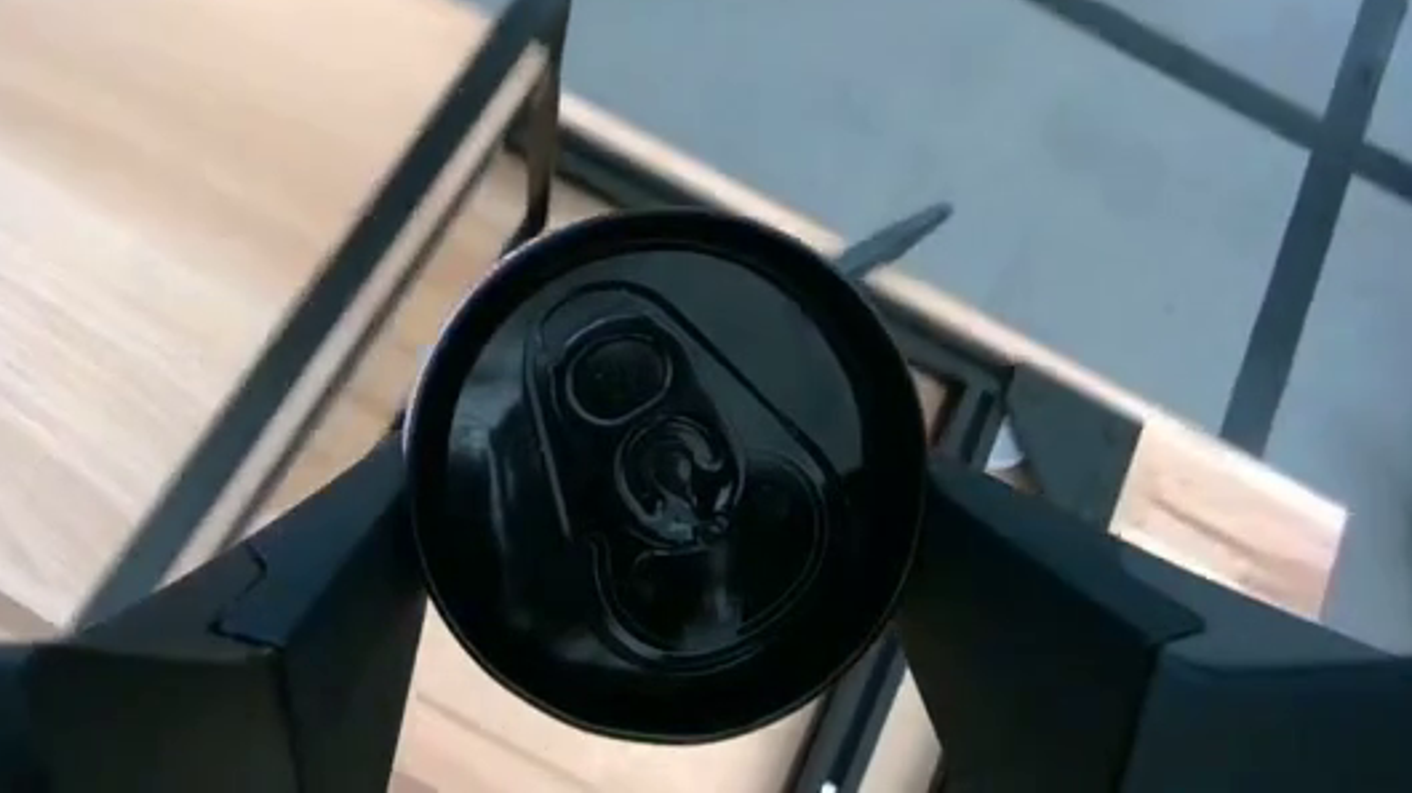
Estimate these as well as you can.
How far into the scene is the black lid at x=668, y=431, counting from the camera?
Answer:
9.1 centimeters.
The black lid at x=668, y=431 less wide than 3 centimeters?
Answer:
No.
